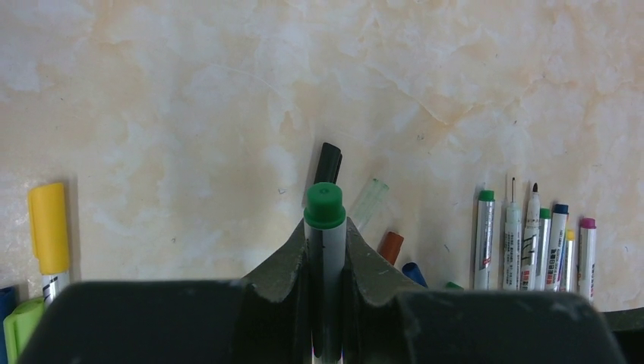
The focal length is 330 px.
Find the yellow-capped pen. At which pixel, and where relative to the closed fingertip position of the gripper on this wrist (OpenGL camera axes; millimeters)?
[48, 228], offset (-128, -2, 0)

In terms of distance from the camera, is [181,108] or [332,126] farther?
[332,126]

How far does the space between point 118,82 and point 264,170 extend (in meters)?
0.085

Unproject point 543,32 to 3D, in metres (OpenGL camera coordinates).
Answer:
(0.168, 0.116, -0.253)

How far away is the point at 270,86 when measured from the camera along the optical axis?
0.611ft

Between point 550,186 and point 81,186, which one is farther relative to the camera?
point 550,186

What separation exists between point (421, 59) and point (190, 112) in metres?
0.149

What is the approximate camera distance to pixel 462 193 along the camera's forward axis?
23.8 centimetres

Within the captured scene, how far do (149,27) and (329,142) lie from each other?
11.2cm

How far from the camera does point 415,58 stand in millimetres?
216

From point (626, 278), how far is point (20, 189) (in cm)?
47.0

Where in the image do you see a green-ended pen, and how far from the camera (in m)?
(325, 205), 0.085 m

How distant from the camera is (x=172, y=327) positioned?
0.104 ft

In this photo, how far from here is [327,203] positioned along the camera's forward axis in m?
0.085

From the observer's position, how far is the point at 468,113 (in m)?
0.234

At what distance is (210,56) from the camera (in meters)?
0.175

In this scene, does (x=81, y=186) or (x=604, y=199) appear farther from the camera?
(x=604, y=199)

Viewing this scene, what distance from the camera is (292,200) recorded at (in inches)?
7.69

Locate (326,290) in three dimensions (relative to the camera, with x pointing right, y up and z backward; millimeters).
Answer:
(0, -33, -99)
